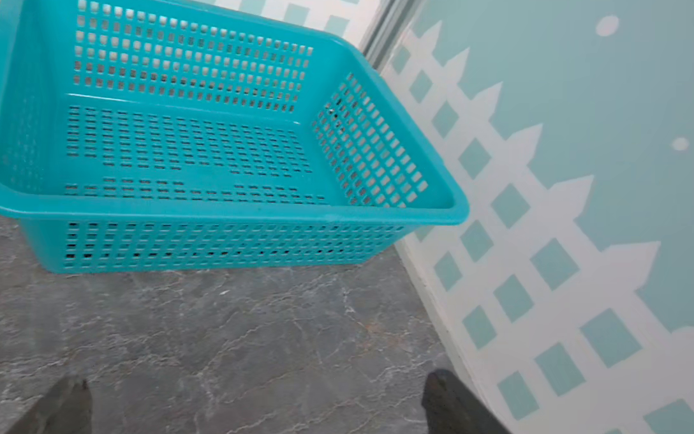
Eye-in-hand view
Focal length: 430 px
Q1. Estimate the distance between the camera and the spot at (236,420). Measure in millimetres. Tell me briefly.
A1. Roughly 282 mm from the viewpoint.

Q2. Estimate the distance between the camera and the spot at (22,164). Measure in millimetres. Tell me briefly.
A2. Roughly 238 mm from the viewpoint.

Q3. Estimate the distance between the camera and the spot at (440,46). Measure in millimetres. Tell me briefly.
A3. Roughly 536 mm from the viewpoint.

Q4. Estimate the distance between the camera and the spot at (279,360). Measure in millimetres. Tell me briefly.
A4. Roughly 325 mm from the viewpoint.

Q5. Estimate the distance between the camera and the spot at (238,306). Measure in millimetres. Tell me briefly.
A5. Roughly 335 mm from the viewpoint.

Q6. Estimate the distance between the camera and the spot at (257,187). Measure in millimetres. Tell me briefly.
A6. Roughly 426 mm from the viewpoint.

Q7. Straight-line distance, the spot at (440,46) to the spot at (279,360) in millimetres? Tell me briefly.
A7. About 394 mm.

